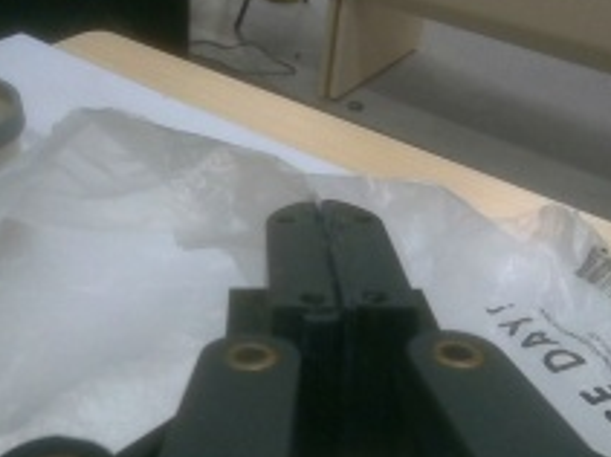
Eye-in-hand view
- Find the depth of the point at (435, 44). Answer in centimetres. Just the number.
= 242.0
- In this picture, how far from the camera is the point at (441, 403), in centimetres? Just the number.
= 6.4
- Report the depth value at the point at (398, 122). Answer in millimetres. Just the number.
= 1947
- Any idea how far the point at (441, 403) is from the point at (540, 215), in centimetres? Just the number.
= 33.1
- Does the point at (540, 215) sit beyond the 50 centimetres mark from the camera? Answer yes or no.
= No
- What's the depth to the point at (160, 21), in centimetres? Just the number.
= 147.1
